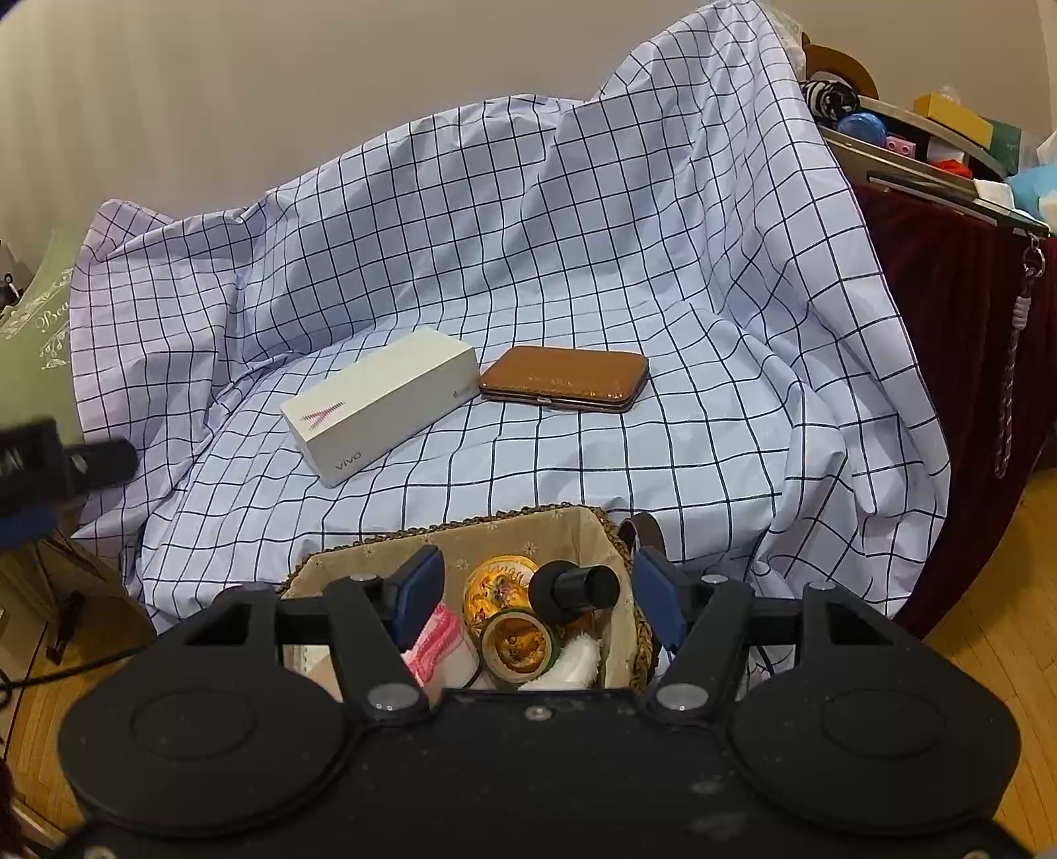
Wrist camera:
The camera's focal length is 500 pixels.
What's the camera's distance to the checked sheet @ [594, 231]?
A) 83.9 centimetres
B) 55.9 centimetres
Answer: B) 55.9 centimetres
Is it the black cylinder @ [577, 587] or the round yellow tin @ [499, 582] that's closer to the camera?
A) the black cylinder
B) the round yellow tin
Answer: A) the black cylinder
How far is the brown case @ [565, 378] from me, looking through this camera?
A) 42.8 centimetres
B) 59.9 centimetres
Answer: A) 42.8 centimetres
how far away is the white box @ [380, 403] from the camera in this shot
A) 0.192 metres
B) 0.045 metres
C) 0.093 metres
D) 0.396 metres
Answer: D) 0.396 metres
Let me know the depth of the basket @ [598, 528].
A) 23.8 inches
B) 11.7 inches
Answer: B) 11.7 inches
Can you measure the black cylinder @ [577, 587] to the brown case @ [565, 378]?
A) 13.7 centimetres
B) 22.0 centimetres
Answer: B) 22.0 centimetres
